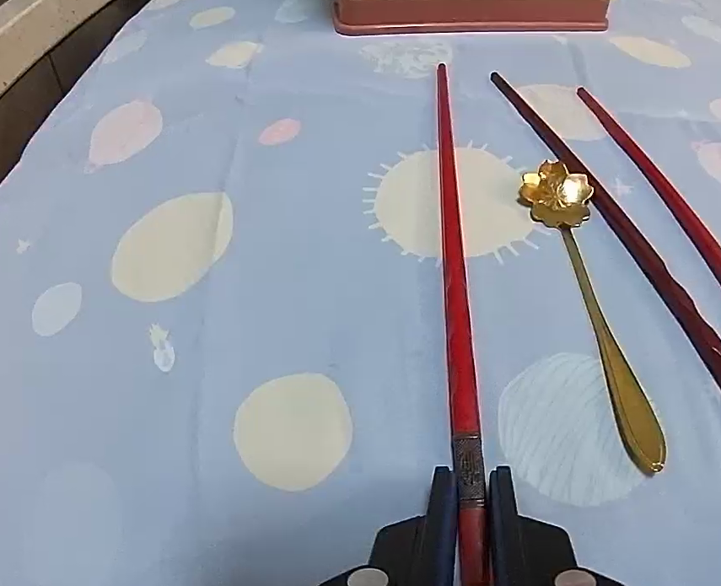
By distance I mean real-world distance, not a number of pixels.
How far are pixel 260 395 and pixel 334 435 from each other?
0.026m

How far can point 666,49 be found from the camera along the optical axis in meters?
0.281

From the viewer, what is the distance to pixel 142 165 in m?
0.224

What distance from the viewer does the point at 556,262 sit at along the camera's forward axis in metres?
0.168

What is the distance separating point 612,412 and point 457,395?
45 millimetres

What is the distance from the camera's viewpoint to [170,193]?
0.684 ft

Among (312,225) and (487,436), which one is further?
(312,225)

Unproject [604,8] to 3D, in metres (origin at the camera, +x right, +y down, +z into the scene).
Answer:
(0.154, -0.203, 0.290)

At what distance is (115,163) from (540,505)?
9.13 inches

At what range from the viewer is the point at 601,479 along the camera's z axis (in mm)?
119

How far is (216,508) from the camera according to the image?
0.126 metres

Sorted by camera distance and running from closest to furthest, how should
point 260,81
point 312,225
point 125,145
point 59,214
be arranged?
point 312,225 → point 59,214 → point 125,145 → point 260,81

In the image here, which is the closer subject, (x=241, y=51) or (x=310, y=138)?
(x=310, y=138)

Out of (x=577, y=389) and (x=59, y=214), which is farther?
(x=59, y=214)

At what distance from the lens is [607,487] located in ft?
0.386

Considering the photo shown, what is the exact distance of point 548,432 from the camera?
13.0 centimetres

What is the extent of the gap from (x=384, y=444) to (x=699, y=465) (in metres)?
0.090

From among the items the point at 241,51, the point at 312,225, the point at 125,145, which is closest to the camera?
the point at 312,225

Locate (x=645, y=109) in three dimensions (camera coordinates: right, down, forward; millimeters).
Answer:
(142, -100, 229)

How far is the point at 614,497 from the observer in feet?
0.380

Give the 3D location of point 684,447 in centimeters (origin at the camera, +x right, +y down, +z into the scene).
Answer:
(9.0, 4.3, 12.1)

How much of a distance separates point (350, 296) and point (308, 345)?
0.021 metres

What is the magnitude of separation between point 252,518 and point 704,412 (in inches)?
5.25
